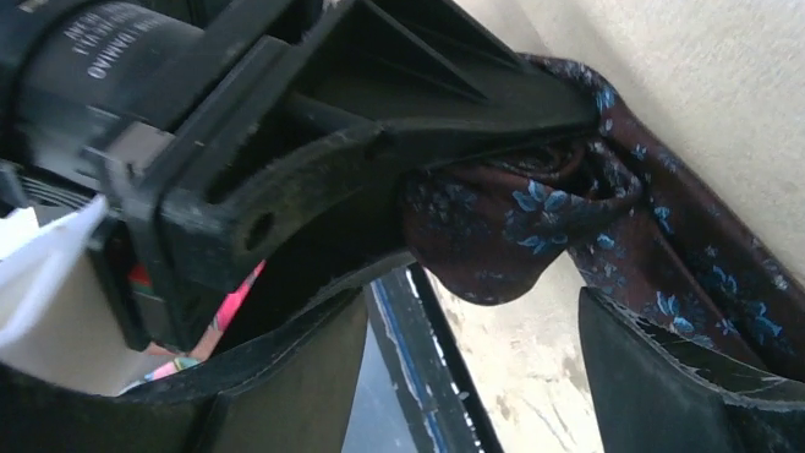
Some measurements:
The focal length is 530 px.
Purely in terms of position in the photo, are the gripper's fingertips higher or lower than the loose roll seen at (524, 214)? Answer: The gripper's fingertips are lower in the photo.
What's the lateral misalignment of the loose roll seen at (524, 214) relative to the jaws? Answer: 0.015 m to the right, approximately.
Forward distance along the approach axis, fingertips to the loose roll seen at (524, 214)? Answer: Something like 0.012 m.
